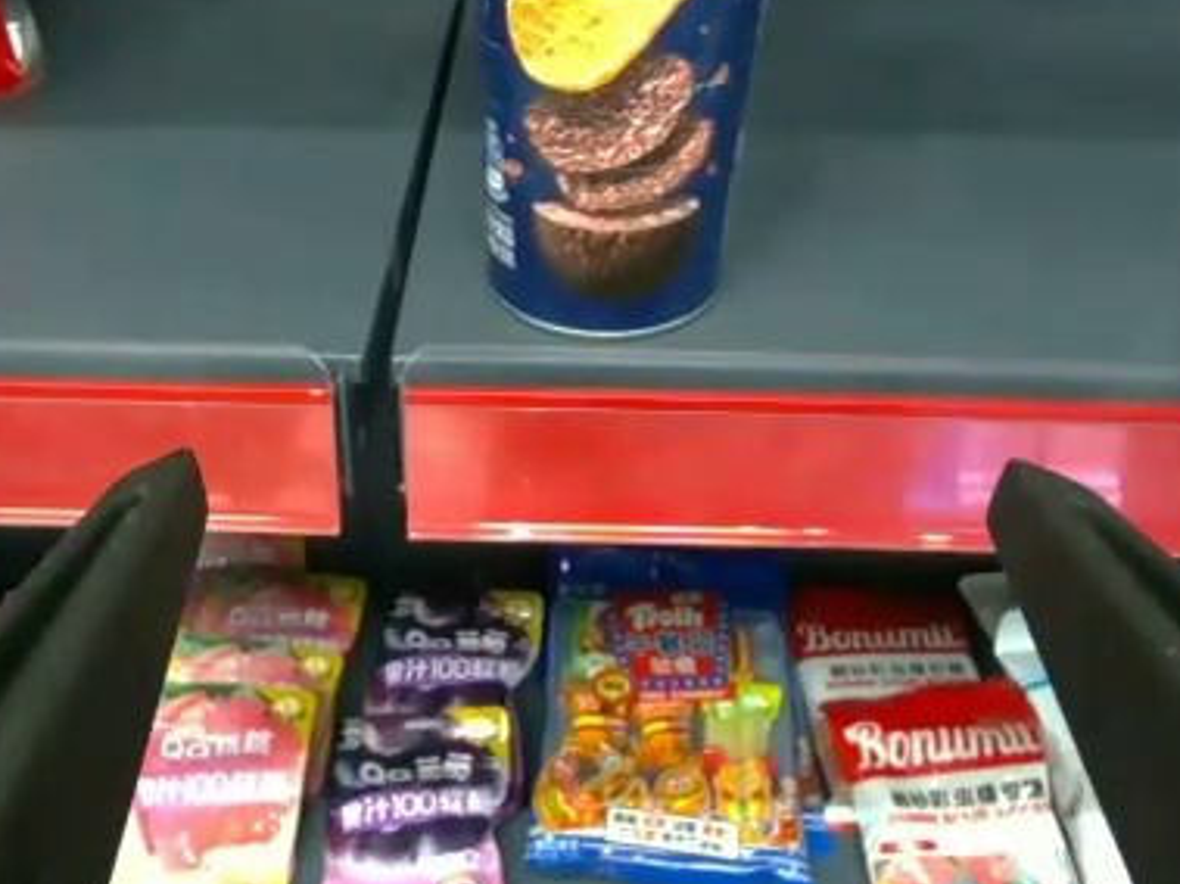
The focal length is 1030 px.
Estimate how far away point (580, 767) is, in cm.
61.1
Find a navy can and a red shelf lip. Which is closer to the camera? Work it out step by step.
Navy can: at (614, 35), depth ≈ 21.7 cm
Red shelf lip: at (540, 462), depth ≈ 26.2 cm
Compare the depths: 21.7 < 26.2
Closer to the camera: navy can
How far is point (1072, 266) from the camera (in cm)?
29.7
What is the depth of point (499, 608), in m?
0.70
